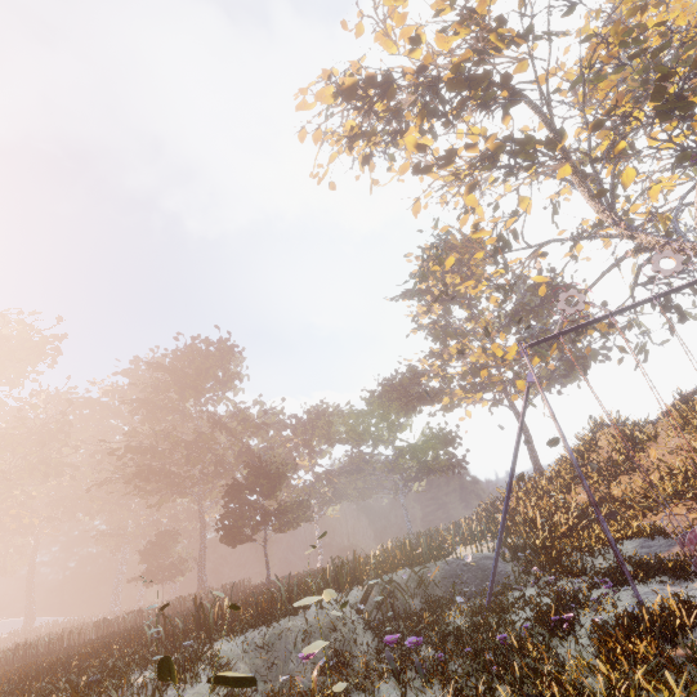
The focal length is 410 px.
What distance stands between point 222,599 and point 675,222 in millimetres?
34978

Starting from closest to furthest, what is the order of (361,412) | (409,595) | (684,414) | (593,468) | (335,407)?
1. (409,595)
2. (593,468)
3. (684,414)
4. (361,412)
5. (335,407)

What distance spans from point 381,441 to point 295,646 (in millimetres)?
39978

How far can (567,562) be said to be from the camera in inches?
493

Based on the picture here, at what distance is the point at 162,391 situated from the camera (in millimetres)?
47228

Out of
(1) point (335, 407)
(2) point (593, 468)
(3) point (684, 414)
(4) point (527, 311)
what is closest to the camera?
(2) point (593, 468)

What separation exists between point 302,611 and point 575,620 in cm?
748

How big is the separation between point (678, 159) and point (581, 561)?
18.0 m

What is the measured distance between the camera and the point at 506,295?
23.8 m

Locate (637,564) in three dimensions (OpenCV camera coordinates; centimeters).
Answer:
(746, 555, 1061)

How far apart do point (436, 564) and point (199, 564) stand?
36.5 meters

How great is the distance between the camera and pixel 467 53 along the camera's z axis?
16.7 meters

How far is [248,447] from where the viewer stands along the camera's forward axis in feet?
140

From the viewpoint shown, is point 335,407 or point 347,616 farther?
point 335,407

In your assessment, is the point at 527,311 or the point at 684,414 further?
the point at 527,311

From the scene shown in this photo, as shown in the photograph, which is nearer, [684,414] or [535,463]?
[684,414]

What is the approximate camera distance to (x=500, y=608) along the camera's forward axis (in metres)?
10.5

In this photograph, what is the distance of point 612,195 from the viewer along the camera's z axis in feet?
74.1

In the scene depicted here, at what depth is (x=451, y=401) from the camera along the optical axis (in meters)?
45.1

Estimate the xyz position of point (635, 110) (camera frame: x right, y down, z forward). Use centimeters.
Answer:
(1548, -1283, 2090)

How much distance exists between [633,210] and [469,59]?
15520 mm

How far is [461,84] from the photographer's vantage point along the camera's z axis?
58.7ft

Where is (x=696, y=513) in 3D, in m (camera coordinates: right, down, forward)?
(12.78, 6.01, 14.90)
